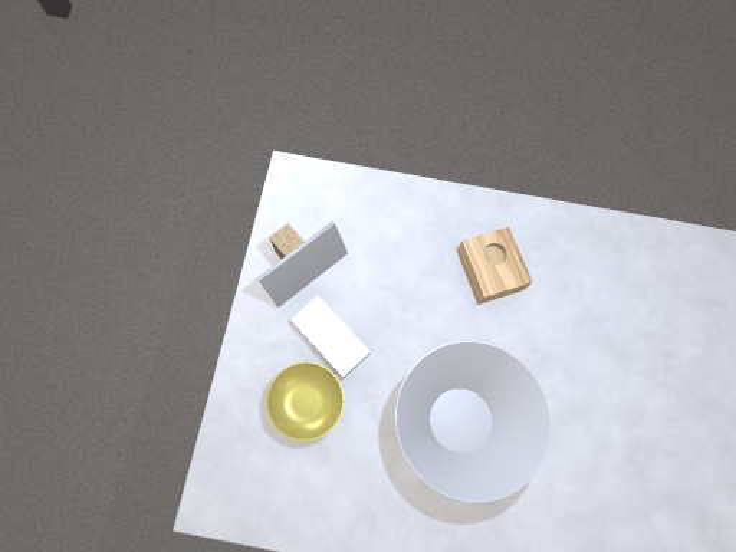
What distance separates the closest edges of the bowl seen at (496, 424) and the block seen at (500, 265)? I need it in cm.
10.4
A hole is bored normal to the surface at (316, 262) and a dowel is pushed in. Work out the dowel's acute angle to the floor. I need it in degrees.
23
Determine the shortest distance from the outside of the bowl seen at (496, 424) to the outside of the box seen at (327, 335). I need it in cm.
10.8
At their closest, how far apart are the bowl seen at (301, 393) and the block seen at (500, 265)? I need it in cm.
29.8
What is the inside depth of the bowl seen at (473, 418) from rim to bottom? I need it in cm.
10.1
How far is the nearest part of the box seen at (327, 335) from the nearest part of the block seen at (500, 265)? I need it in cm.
22.4
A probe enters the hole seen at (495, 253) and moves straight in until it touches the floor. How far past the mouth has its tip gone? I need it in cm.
1.8
